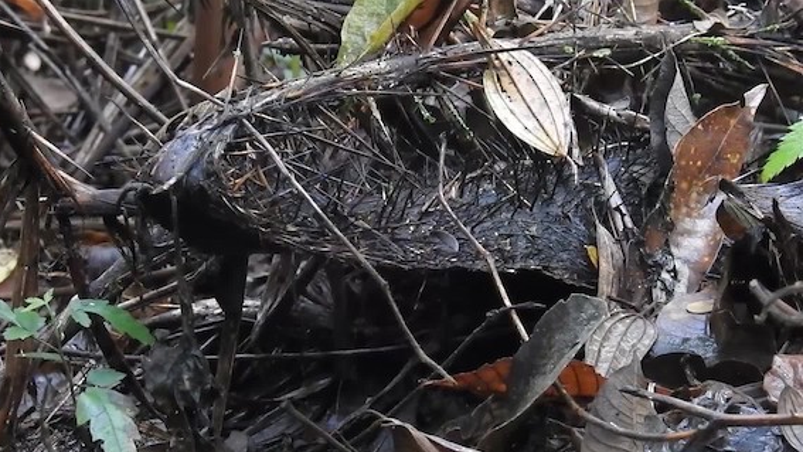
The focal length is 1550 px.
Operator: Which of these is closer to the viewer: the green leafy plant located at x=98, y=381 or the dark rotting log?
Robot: The green leafy plant
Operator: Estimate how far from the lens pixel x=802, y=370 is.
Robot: Approximately 103.6 cm
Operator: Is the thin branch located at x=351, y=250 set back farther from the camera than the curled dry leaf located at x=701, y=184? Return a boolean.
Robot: False
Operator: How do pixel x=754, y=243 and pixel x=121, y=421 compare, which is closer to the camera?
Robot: Pixel x=121, y=421
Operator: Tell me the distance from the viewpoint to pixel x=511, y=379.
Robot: Approximately 101.9 cm
